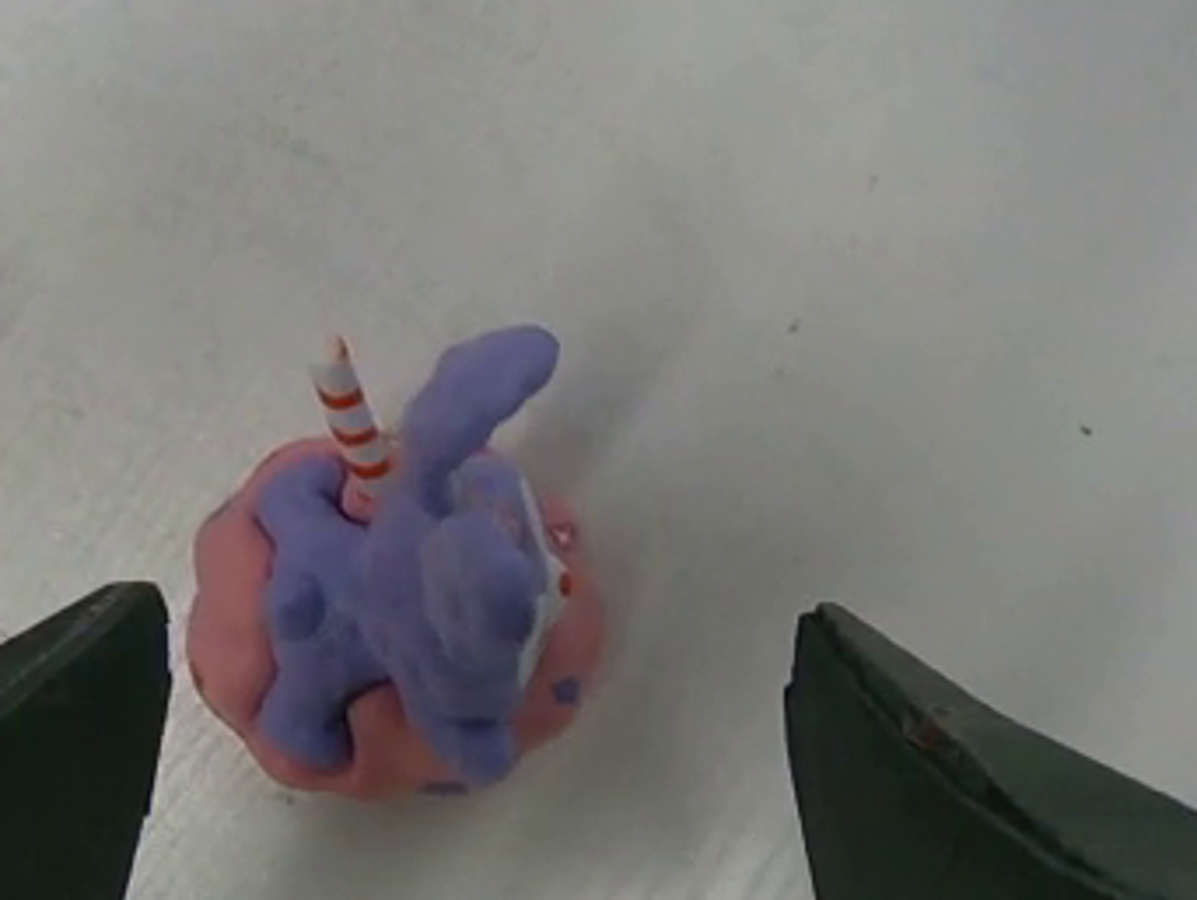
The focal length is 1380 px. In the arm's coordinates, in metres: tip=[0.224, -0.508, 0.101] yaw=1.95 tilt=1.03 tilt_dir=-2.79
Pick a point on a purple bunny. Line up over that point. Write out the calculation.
Purple bunny: pixel (428, 597)
Spot straight below the gripper: (470, 635)
Offset right in the image ≈ -0.005 m
Offset up in the image ≈ 0.004 m
Image right, in the arm's axes = (cos(yaw), sin(yaw)) = (cos(1.95), sin(1.95)) = (-0.370, 0.929)
Image up, in the arm's axes = (-sin(yaw), cos(yaw)) = (-0.929, -0.370)
Move = offset right · image right + offset up · image up = -0.005 · (-0.370, 0.929) + 0.004 · (-0.929, -0.370) = (-0.002, -0.006) m
Target = tip + move = (0.224, -0.508) + (-0.002, -0.006) = (0.222, -0.514) m
Length of the move = √((-0.002)² + (-0.006)²) = 0.006 m
Lined up to begin with (within 0.02 m)? 0.006 < 0.02, so yes
